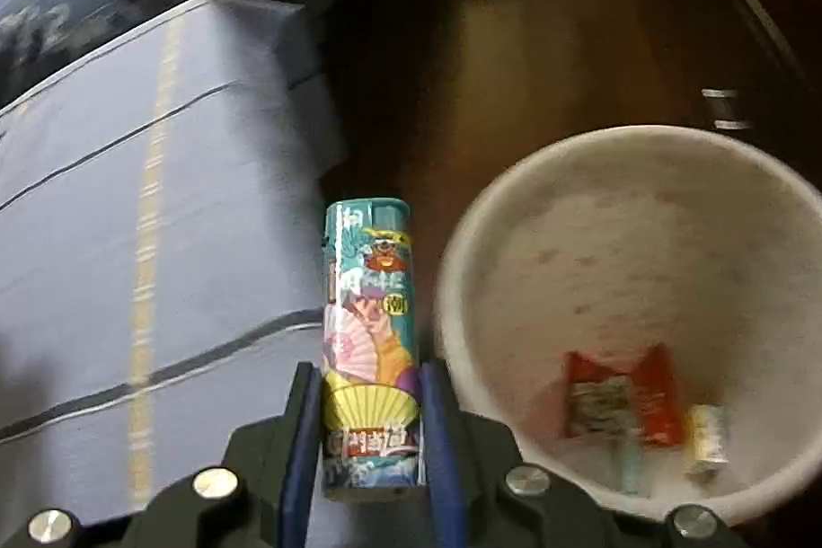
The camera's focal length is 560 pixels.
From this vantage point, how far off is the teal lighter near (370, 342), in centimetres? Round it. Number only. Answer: 13
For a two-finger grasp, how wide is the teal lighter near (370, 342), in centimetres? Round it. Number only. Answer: 2
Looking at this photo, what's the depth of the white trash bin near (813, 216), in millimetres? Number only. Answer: 226
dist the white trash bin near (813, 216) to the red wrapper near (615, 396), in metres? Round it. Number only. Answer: 0.24
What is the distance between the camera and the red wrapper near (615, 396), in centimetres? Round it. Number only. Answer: 41
